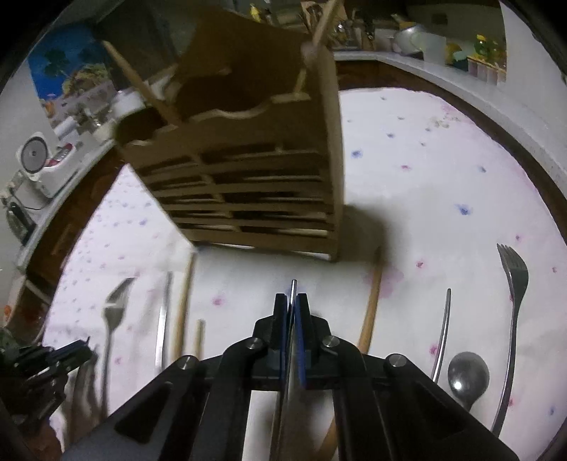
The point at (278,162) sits 10.1 centimetres from the camera.
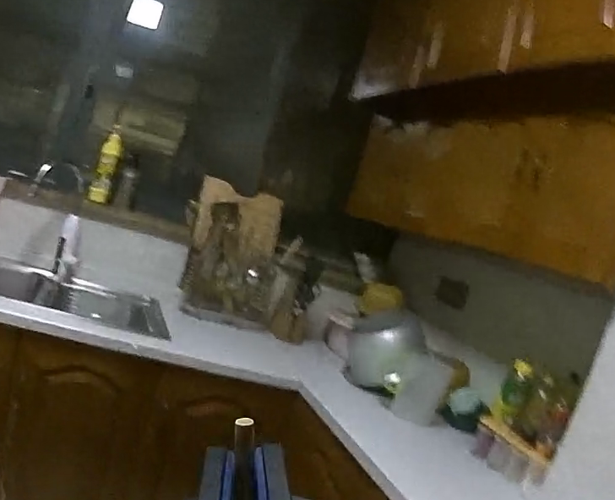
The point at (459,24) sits 138.3 centimetres from the camera.
